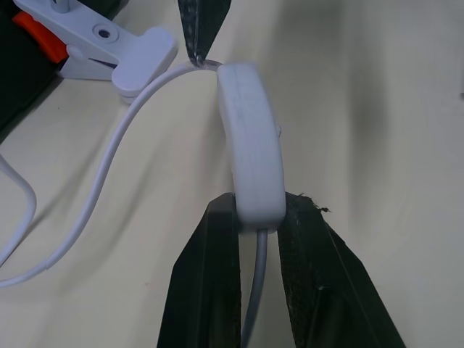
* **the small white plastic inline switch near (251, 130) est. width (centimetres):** 1.4
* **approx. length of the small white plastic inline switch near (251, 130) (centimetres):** 5.2
